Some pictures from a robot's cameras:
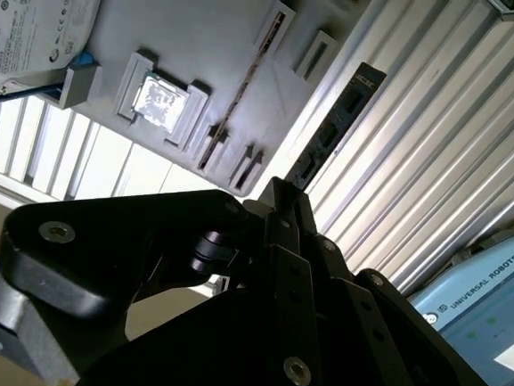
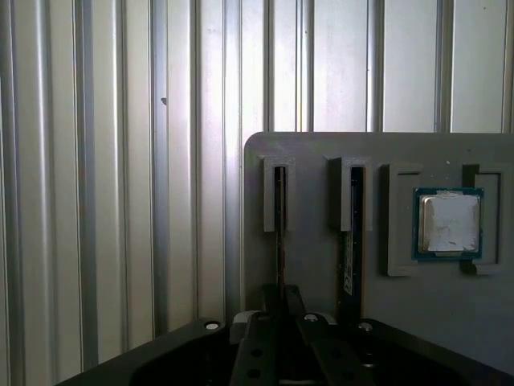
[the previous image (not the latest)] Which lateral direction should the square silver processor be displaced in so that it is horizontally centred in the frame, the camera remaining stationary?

right

